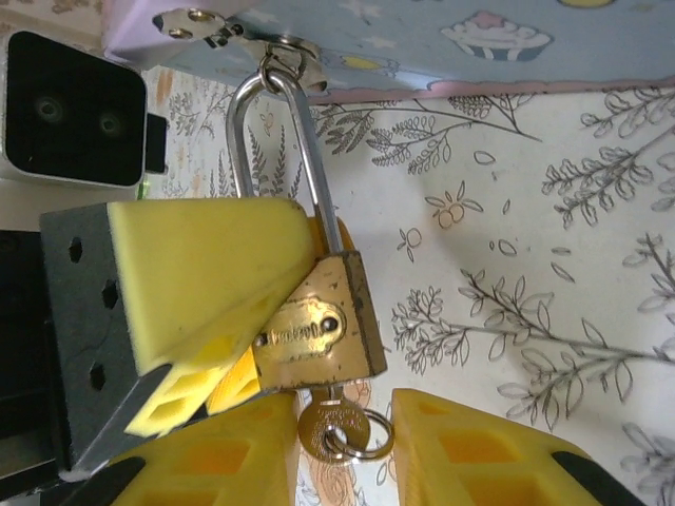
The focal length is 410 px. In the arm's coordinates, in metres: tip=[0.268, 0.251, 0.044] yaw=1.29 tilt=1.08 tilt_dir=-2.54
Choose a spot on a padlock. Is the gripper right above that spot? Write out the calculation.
Padlock: at (322, 342)
Spot straight below the gripper: (345, 409)
Error right in the picture ≈ 0.009 m (measured parallel to the ground, though from here the point appears left of the landing spot)
Error up in the picture ≈ 0.016 m
Picture right, in the arm's axes = (cos(yaw), sin(yaw)) = (cos(1.29), sin(1.29)) = (0.277, 0.961)
Picture up, in the arm's axes = (-sin(yaw), cos(yaw)) = (-0.961, 0.277)
Move = error right × picture right + error up × picture up = 0.009 × (0.277, 0.961) + 0.016 × (-0.961, 0.277) = (-0.013, 0.013) m
New position = tip + move = (0.268, 0.251) + (-0.013, 0.013) = (0.255, 0.264) m
Length of the move = √((-0.013)² + 0.013²) = 0.018 m
Lined up (within 0.02 m)? 0.018 < 0.02, so yes
